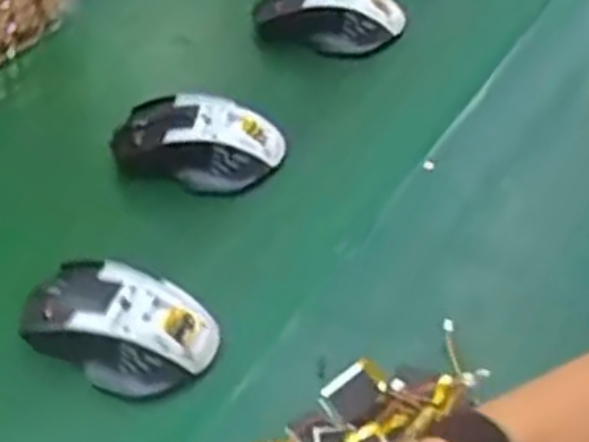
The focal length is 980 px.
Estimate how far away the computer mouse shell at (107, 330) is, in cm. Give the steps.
Edges: (44, 279), (200, 377)
Actual span: about 10.7 cm
Span in the image = sqrt((200 - 44)^2 + (377 - 279)^2) = 184 px
Depth = focal length * actual span / span in the image = 980 * 10.7 / 184 = 57.0 cm
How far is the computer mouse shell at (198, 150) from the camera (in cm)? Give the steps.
Edges: (119, 125), (283, 164)
Actual span: about 11.6 cm
Span in the image = sqrt((283 - 119)^2 + (164 - 125)^2) = 169 px
Depth = focal length * actual span / span in the image = 980 * 11.6 / 169 = 67.3 cm
